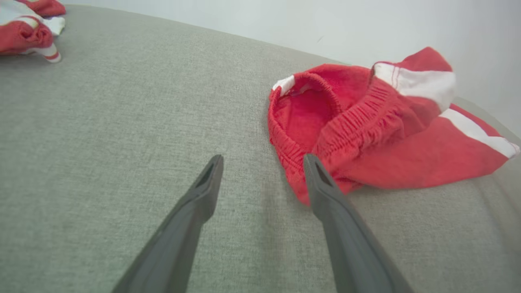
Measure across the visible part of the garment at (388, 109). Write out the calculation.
Real span: about 11.0 cm
Edge pixels: (381, 61), (401, 188)
Apparent span = sqrt((401 - 381)^2 + (188 - 61)^2) = 129 px
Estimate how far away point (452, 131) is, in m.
0.217
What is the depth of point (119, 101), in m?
0.170
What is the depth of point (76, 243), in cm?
10.5
